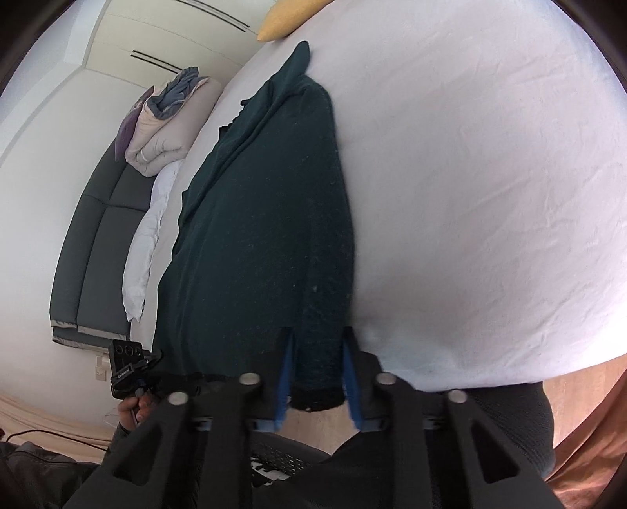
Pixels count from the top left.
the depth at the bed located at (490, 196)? Looks like 8.7 centimeters.
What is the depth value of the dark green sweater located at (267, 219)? I'd say 21.6 centimeters.
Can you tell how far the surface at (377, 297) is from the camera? 12.0 centimeters.
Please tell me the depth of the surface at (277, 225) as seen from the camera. Around 20.0 centimeters.
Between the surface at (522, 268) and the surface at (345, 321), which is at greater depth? The surface at (345, 321) is the more distant one.
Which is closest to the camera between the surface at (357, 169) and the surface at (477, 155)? The surface at (477, 155), I think.
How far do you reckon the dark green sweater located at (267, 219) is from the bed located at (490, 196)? The distance is about 18.1 centimeters.
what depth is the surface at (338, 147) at That's 17.3 centimeters.
